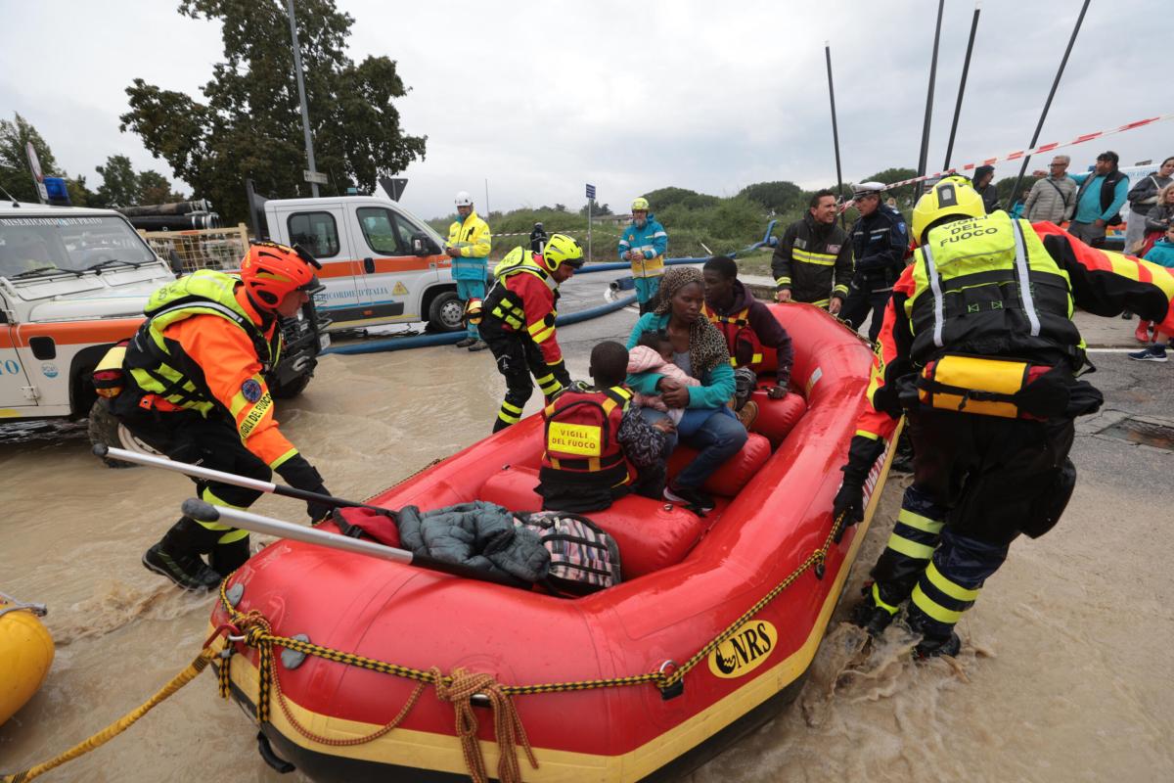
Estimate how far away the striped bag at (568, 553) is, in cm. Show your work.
Opposite edges: (514, 514), (620, 582)
Physical size ≈ 43.4 cm
Size in the image = √((620 − 514)² + (582 − 514)²) = 126 px
Focal length ≈ 590 px
Depth = focal length × physical size / size in the image = 590 × 43.4 / 126 = 203.2 cm
